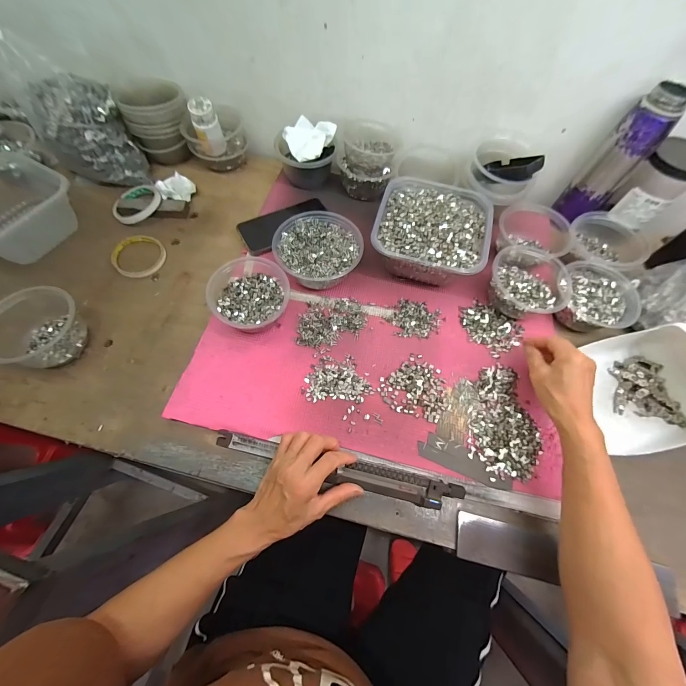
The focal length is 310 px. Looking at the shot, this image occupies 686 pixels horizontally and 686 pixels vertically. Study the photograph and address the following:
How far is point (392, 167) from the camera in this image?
579 mm

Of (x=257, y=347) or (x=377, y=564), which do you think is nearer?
(x=257, y=347)

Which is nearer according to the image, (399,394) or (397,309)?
(399,394)

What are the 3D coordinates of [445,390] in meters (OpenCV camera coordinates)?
(0.145, 0.067, 0.444)

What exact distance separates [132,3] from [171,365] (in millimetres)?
635

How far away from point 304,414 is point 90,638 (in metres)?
0.272

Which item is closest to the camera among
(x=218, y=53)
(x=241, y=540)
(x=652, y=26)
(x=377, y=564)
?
(x=241, y=540)

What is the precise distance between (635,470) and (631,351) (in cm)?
17.4

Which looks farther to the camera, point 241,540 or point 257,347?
point 257,347

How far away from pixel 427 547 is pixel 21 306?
0.710 m

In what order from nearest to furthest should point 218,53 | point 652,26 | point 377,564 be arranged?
point 652,26 → point 218,53 → point 377,564

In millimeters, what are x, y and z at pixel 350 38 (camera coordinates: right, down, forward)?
(12, -460, 476)

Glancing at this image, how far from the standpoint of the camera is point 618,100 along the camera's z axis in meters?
0.470

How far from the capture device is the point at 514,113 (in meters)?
0.504

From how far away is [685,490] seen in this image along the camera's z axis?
41.2cm

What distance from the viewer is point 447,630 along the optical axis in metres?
0.463

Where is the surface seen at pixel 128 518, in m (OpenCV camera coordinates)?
(-0.630, 0.516, 0.924)

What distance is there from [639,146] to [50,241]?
3.009 feet

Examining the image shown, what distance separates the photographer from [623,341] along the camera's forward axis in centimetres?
47.6

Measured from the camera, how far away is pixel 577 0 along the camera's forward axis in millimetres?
395

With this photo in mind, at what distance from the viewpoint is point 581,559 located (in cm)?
30.6

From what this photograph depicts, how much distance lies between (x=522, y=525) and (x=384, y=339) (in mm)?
292

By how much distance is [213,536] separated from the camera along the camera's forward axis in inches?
13.90
